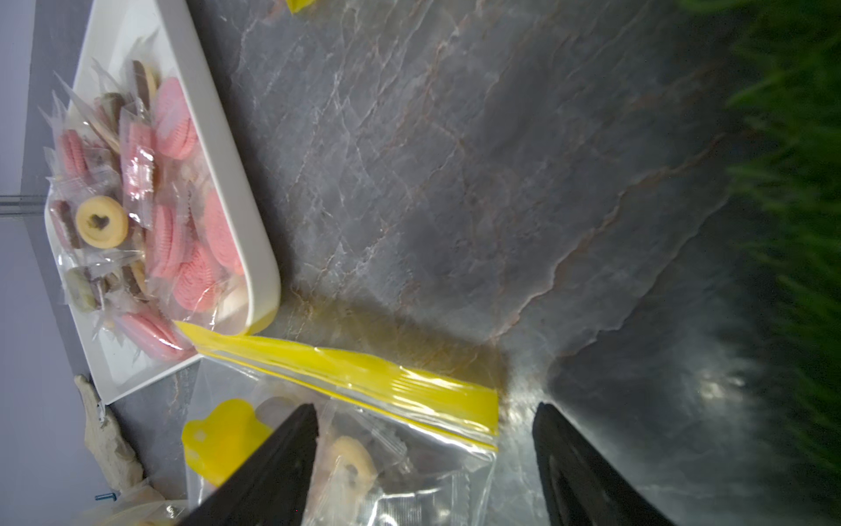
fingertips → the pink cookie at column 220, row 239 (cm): 15
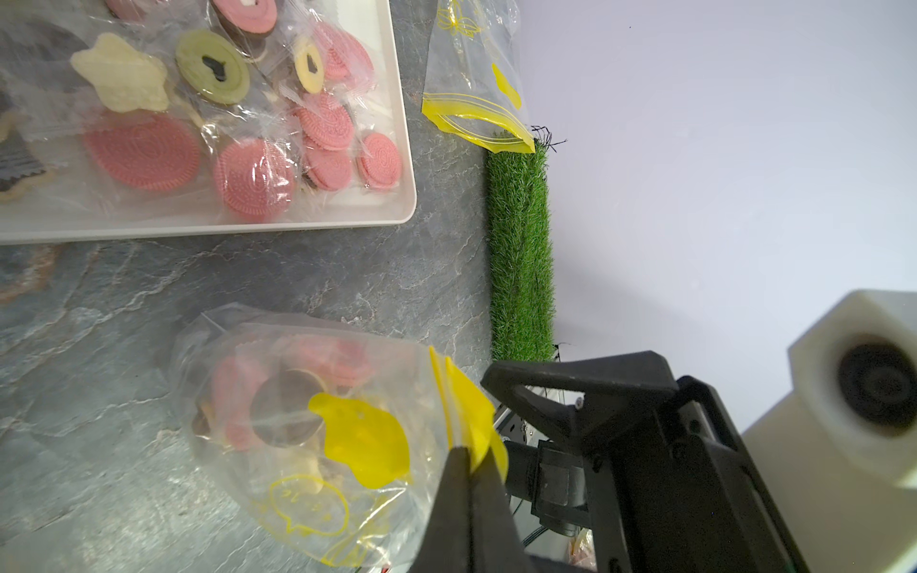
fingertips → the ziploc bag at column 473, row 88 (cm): 38
